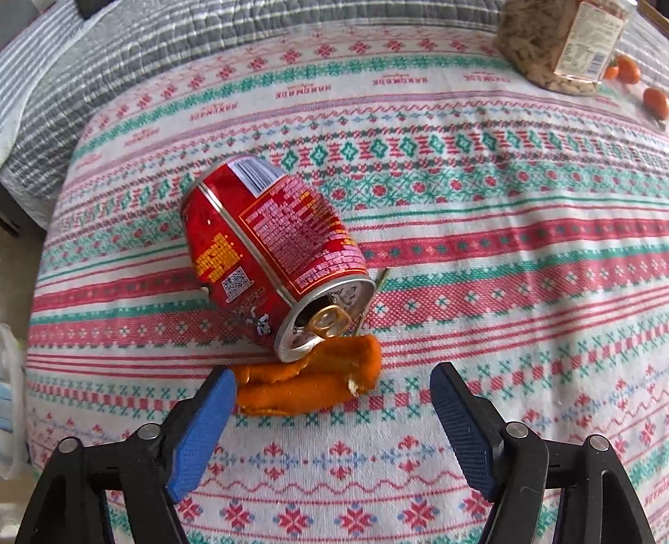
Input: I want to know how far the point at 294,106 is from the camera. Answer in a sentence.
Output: The point at 294,106 is at a depth of 19.4 centimeters.
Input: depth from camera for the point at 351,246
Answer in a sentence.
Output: The depth at the point at 351,246 is 11.8 centimeters.
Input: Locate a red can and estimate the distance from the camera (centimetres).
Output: 271,250, 11.7 centimeters
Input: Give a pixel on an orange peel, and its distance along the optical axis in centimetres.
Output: 310,386, 12.3 centimeters
